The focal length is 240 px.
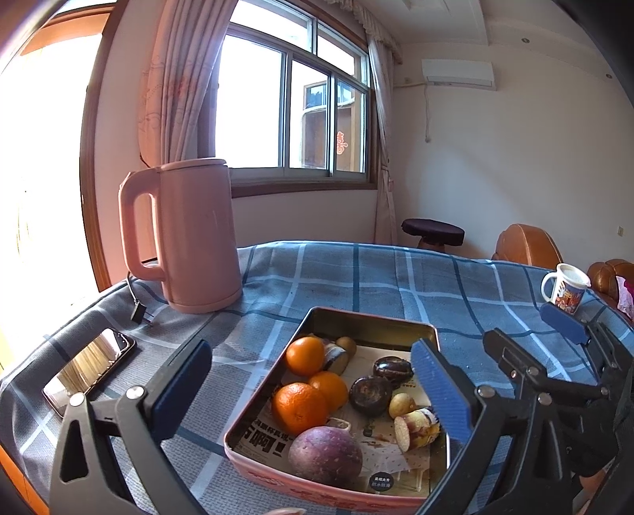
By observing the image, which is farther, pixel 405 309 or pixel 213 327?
pixel 405 309

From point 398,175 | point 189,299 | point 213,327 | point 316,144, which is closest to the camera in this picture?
point 213,327

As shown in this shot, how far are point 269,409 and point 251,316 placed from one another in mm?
164

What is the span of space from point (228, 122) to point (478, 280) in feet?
4.290

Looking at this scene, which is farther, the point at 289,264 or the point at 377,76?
the point at 377,76

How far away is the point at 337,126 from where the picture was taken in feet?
5.583

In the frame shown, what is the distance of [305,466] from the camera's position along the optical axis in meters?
0.111

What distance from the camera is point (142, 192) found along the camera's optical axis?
0.266 m

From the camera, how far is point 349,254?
1.501ft

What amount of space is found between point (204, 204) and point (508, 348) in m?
0.368

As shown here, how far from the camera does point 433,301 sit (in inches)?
14.60

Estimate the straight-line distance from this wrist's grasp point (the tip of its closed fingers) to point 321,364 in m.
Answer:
0.096

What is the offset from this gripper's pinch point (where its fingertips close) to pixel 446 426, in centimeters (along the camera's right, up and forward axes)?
(5.3, -2.5, -6.2)

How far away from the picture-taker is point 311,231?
169.7cm

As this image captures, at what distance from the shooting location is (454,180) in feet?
6.656

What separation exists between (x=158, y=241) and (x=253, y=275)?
0.191 metres

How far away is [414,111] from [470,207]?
3.886 ft

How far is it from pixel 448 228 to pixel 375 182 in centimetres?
86.6

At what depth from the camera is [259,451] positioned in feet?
0.489

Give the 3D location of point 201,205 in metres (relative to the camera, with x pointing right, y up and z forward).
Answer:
(-0.154, 0.094, 0.311)

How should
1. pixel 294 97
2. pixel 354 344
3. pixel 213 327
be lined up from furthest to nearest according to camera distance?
pixel 294 97
pixel 213 327
pixel 354 344

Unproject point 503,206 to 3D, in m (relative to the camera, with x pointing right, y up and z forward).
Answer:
(1.921, 0.643, 1.767)

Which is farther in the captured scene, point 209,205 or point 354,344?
point 209,205

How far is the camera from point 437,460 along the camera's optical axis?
0.121 m

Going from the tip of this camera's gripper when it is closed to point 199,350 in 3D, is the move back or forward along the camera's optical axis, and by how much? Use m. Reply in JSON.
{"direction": "back", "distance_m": 0.036}

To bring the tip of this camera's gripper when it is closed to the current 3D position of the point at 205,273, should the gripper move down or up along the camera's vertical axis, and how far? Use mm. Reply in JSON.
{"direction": "up", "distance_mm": 31}

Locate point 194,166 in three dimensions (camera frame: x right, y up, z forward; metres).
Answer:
(-0.156, 0.141, 0.280)
